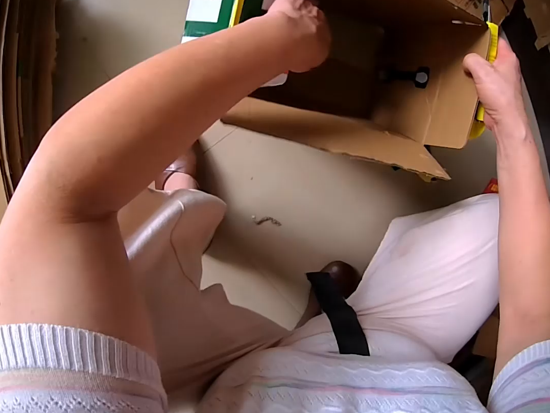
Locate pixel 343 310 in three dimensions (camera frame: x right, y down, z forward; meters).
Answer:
(0.076, 0.119, 0.341)

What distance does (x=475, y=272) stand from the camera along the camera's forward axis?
0.35m

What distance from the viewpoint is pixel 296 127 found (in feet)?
0.98

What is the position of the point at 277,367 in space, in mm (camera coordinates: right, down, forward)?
(0, 126, 224)

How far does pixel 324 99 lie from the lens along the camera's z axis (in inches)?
24.57

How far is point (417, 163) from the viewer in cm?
30.9

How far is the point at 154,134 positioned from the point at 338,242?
51.2 cm

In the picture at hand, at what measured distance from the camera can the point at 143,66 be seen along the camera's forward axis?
0.540 feet

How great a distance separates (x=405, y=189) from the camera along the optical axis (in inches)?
23.27

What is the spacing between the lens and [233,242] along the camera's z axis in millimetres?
610

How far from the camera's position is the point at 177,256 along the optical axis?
28.9 cm

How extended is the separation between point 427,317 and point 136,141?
0.38 m

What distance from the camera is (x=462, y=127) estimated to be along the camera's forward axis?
295 mm

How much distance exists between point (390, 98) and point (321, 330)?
0.37 m

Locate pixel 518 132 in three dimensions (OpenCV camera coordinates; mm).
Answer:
(232, -68, 228)
